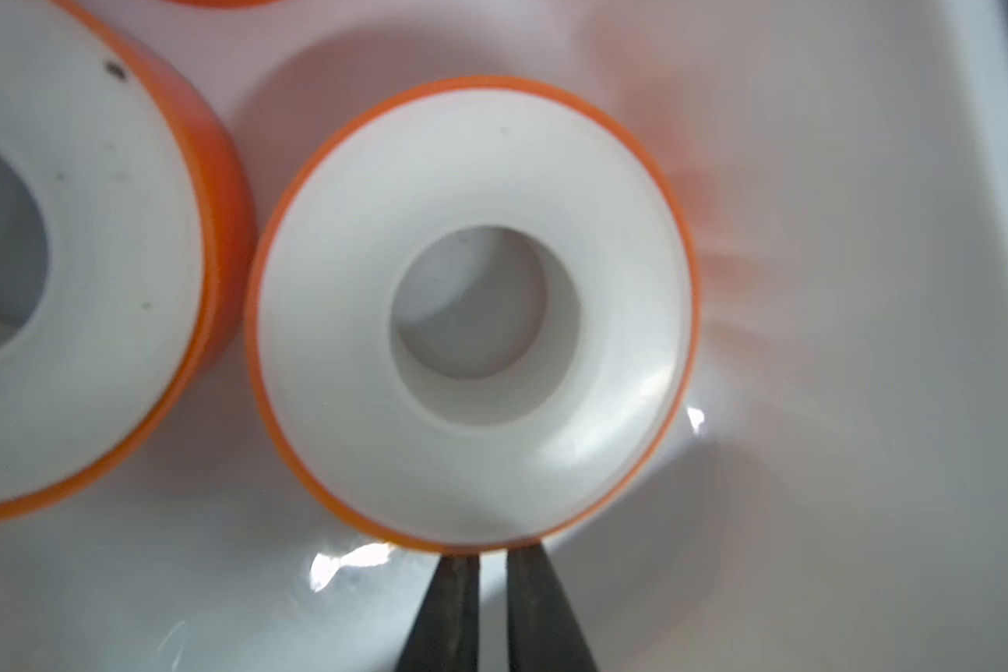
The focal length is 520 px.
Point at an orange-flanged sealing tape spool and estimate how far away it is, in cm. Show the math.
Position in the image: (330, 356)
Opposite edges: (446, 80), (497, 549)
Size in the image = √((497 - 446)² + (549 - 80)²) = 472 px
Actual size ≈ 6.5 cm
Distance from the camera = focal length · actual size / size in the image = 520 · 6.5 / 472 = 7.2 cm
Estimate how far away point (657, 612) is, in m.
0.116
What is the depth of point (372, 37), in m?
0.095
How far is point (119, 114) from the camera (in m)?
0.067
